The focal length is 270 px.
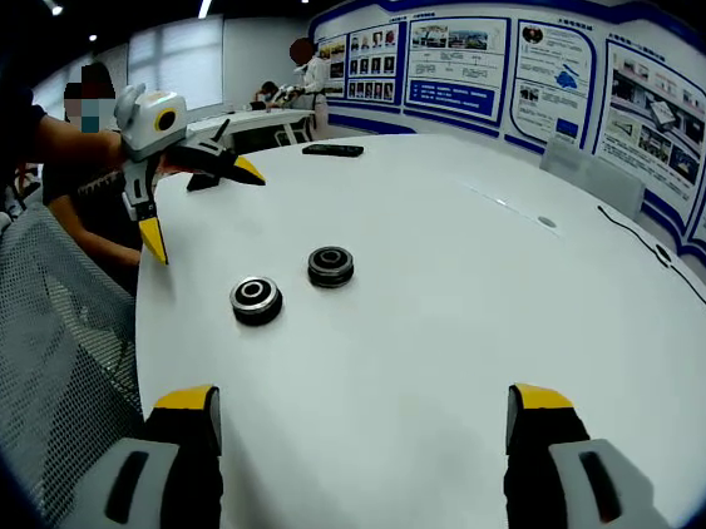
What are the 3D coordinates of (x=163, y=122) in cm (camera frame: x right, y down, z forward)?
(-19.4, -14.4, 18.9)

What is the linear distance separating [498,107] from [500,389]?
2295 millimetres

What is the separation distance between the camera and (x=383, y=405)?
0.15 metres

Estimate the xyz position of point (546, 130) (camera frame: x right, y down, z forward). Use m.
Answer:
(1.440, -1.015, 1.418)

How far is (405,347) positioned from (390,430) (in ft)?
0.22

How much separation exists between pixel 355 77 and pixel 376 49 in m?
0.50

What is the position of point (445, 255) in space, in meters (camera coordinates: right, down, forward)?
(0.105, -0.011, 0.289)

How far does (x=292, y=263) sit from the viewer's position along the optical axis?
26.8cm

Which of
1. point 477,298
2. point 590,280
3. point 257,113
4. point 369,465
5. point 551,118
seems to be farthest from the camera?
point 257,113

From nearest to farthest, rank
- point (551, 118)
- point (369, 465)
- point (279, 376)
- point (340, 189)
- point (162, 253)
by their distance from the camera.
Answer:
1. point (369, 465)
2. point (279, 376)
3. point (162, 253)
4. point (340, 189)
5. point (551, 118)

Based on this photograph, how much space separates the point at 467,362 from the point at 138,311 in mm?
302

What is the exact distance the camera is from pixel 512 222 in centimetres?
37.5

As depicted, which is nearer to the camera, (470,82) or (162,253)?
(162,253)

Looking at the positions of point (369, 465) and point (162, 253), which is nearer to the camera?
point (369, 465)

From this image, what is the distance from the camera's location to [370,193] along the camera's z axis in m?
0.43

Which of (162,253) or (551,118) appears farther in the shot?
(551,118)

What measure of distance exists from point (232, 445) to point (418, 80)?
285.9 centimetres

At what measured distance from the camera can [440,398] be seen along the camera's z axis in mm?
154

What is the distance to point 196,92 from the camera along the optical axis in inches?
111.44

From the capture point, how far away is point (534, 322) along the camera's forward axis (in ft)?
0.67

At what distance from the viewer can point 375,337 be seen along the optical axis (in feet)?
0.64

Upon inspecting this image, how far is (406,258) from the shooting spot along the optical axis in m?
0.28

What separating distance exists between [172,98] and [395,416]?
1.106 feet
